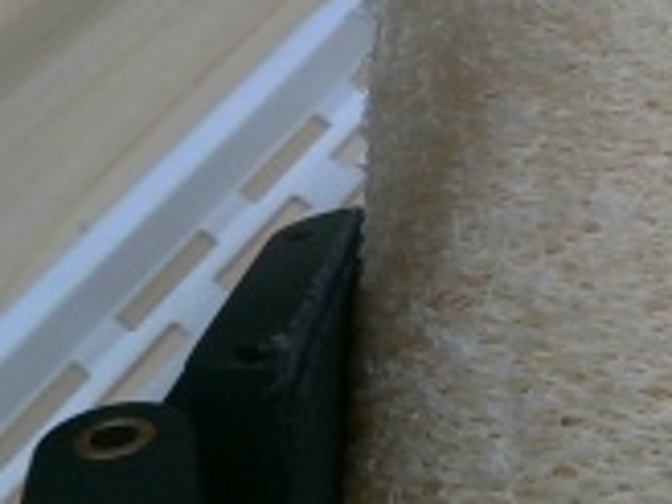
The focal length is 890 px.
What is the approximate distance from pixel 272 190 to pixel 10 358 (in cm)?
5.3

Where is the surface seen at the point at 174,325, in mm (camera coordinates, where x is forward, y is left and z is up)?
(168, 28, -13)

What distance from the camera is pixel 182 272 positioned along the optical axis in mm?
172

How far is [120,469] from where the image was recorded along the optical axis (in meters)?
0.066

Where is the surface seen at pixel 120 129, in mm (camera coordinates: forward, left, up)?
(190, 42, 25)

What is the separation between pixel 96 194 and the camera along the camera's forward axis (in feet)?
0.607

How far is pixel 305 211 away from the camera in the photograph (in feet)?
0.565

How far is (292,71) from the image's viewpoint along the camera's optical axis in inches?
6.74

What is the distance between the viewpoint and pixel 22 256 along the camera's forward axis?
183 millimetres

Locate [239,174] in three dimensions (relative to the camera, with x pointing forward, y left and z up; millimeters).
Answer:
(176, 17, 15)

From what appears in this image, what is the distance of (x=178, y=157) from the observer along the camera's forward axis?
0.546 feet

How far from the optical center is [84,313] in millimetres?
165

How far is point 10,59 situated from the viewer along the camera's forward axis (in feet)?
0.667
